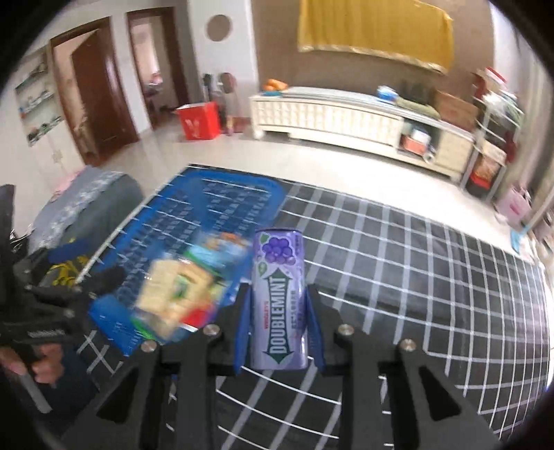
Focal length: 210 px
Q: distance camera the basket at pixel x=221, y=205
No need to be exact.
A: That's 0.34 m.
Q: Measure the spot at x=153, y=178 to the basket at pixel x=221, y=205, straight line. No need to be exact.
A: Best guess: 1.48 m.
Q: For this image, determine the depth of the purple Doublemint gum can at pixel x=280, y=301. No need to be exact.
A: 0.11 m.
